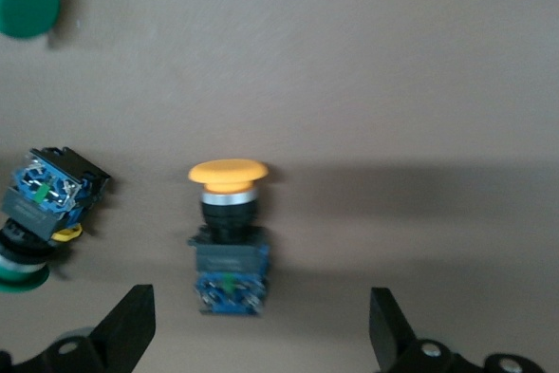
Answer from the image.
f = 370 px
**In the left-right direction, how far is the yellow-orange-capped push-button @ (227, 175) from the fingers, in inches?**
That's 0.8 inches left.

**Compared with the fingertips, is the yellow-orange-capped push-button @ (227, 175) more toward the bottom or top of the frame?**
The yellow-orange-capped push-button @ (227, 175) is nearer the top of the frame than the fingertips.

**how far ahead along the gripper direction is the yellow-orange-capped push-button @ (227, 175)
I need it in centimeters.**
Estimated 2.6 centimeters.

